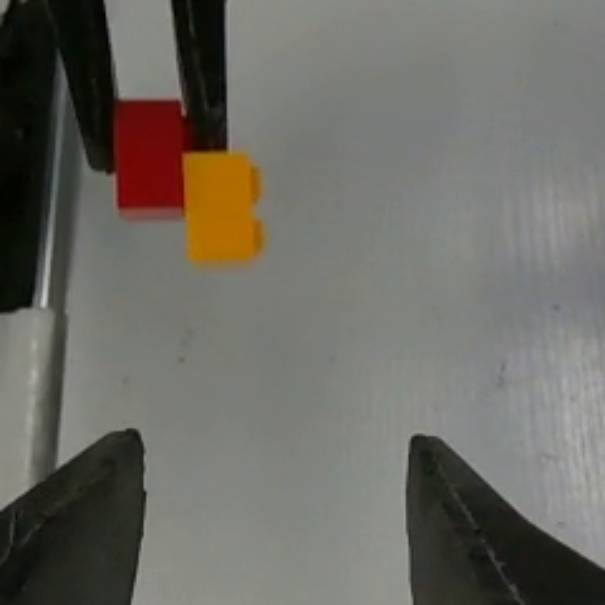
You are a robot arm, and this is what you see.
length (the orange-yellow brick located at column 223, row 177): 1.6 cm
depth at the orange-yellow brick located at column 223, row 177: 14.3 cm
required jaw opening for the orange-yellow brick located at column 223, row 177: 1.0 cm
